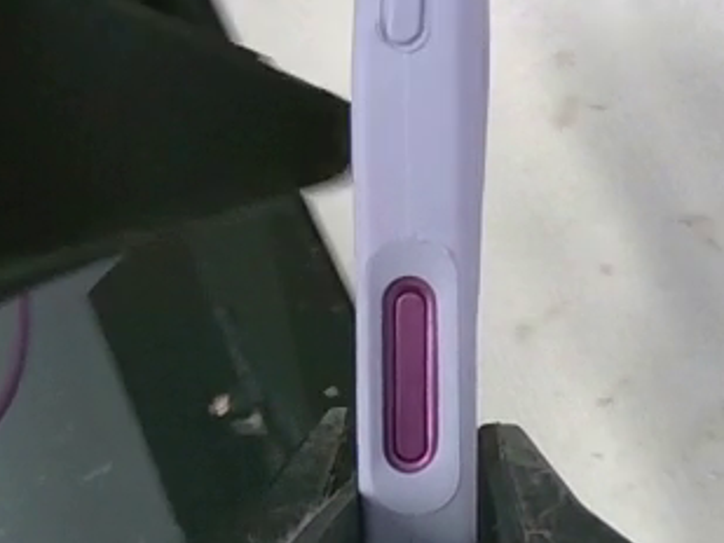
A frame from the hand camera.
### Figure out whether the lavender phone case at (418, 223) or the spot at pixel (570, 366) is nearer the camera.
the lavender phone case at (418, 223)

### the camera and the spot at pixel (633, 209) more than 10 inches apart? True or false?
true

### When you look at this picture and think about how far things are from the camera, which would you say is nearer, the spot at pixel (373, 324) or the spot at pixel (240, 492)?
the spot at pixel (373, 324)

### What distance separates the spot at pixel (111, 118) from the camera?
6.9 inches

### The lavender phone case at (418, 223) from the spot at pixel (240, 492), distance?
13.4 inches

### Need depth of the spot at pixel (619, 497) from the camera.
12.3 inches

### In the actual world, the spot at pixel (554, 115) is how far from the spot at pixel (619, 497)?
4.9 inches

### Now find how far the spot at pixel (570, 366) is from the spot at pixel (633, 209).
2.1 inches

